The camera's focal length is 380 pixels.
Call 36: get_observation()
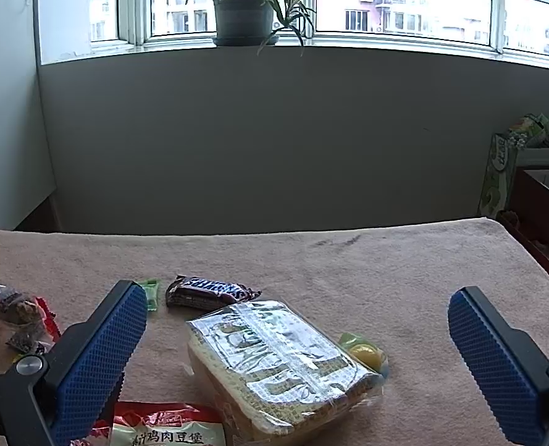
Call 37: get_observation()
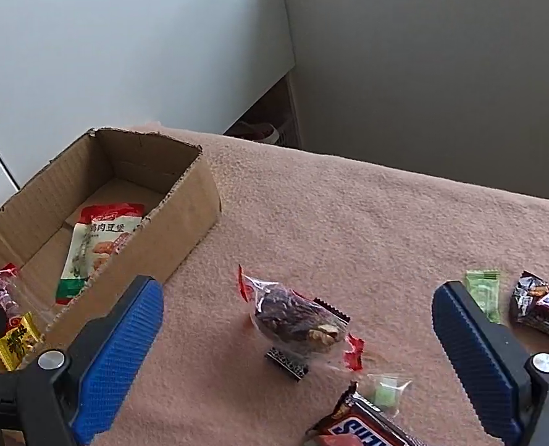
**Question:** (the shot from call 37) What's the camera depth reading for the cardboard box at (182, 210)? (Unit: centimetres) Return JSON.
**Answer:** {"estimate_cm": 26.9}

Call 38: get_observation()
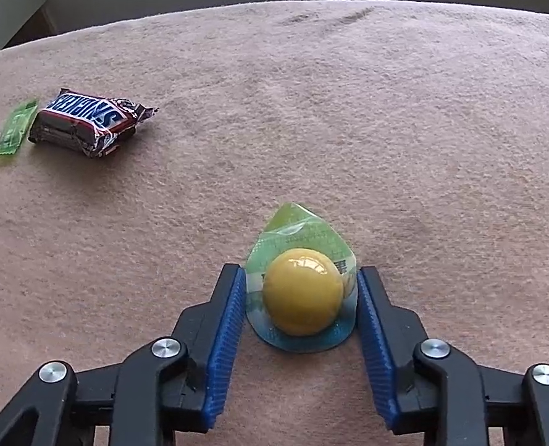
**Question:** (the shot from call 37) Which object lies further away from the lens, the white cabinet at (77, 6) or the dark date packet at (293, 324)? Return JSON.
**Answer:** {"estimate": "white cabinet"}

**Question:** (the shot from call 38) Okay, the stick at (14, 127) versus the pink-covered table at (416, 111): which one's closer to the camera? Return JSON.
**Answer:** {"estimate": "pink-covered table"}

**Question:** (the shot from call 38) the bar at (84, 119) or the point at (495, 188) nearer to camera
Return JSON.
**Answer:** {"estimate": "point at (495, 188)"}

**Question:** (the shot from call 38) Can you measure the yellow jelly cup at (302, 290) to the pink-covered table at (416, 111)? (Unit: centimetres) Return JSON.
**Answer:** {"estimate_cm": 10.4}

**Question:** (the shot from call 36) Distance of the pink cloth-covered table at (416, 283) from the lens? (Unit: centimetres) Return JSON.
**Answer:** {"estimate_cm": 34.4}

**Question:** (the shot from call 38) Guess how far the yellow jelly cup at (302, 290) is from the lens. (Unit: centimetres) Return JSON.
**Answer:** {"estimate_cm": 11.2}

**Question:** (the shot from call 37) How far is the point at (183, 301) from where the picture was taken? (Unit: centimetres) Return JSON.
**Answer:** {"estimate_cm": 26.8}

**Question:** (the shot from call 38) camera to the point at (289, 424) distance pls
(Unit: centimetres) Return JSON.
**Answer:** {"estimate_cm": 10.5}

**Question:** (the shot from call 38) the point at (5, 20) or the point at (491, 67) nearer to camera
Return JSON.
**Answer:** {"estimate": "point at (491, 67)"}

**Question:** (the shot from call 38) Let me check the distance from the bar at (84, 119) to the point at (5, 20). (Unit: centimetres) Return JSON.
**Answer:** {"estimate_cm": 68.7}

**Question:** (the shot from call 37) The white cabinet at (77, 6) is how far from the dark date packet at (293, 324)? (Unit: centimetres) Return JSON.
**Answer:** {"estimate_cm": 41.4}

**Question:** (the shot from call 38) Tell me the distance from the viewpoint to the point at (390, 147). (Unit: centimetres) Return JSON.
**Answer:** {"estimate_cm": 15.4}

